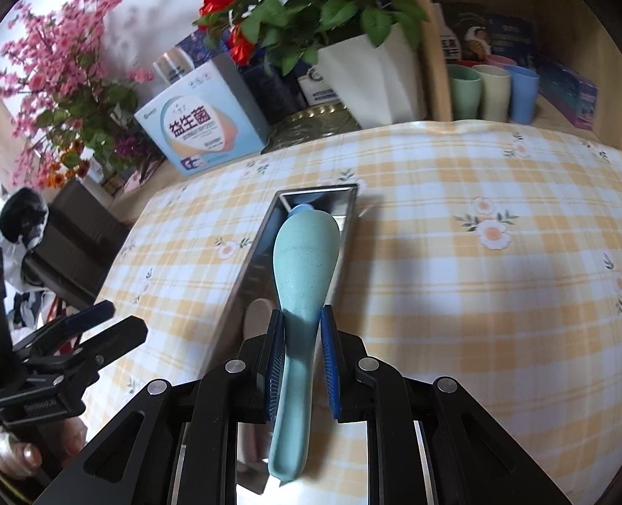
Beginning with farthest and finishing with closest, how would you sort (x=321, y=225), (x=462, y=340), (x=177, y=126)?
(x=177, y=126)
(x=462, y=340)
(x=321, y=225)

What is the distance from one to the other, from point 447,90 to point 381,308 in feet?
0.976

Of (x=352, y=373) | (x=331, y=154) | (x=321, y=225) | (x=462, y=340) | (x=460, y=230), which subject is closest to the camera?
(x=352, y=373)

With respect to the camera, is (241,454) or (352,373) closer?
(352,373)

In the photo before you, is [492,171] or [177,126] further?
[177,126]

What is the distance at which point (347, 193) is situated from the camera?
0.247 metres

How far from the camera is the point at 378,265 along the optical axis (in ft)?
0.753

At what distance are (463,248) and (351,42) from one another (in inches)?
10.56

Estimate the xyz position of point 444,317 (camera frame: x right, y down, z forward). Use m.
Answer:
(0.107, 0.051, 0.179)

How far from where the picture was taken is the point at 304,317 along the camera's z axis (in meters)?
0.112

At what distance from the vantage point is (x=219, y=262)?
31.0 centimetres

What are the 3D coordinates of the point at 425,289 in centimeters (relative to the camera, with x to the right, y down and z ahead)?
(9.7, 3.1, 19.9)

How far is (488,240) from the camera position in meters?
0.199

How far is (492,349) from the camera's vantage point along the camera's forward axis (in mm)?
148

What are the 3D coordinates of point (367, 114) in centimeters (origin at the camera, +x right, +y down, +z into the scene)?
(8.9, -21.4, 34.8)

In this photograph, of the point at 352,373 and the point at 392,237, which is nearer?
the point at 352,373

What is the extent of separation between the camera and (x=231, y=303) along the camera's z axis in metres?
0.211

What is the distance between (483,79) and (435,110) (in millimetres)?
112

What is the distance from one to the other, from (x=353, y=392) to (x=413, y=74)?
1.276 feet

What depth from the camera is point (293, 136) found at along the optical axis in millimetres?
502

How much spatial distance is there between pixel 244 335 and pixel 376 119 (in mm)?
350

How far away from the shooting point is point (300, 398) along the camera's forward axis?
102 mm

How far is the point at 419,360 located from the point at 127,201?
3.333 ft
